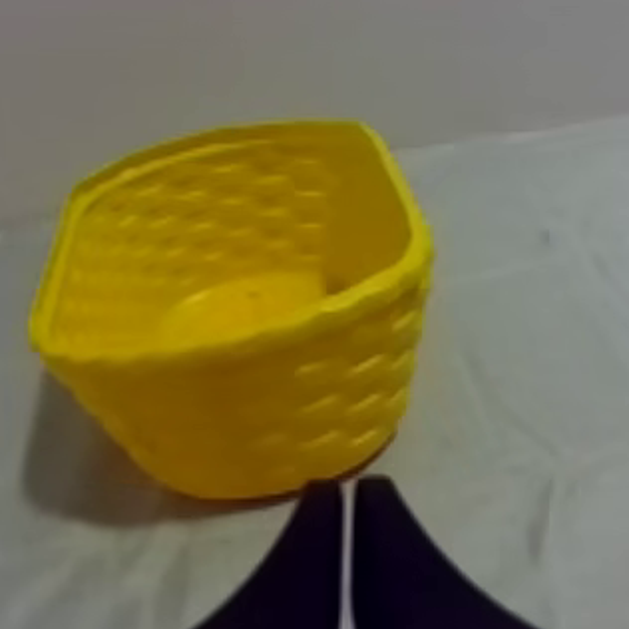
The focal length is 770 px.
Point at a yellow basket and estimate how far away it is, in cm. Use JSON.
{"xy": [208, 375], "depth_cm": 31.3}
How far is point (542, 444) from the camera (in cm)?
38.5
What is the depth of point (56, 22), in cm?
59.0
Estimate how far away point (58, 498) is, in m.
0.409
